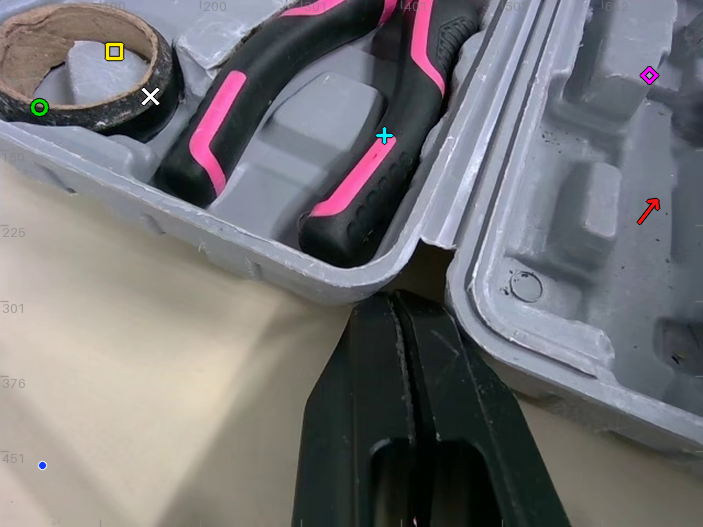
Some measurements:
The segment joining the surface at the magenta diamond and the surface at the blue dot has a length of 16.8 cm.
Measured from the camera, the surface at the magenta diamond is 11.6 cm away.
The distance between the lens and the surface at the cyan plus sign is 9.8 cm.
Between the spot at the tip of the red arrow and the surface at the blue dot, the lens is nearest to the surface at the blue dot.
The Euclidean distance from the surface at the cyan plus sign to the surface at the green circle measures 7.7 cm.
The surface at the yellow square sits 11.1 cm from the camera.
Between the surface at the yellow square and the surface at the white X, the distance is 2.1 cm.
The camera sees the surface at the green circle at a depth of 9.6 cm.
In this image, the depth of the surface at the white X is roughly 10.3 cm.
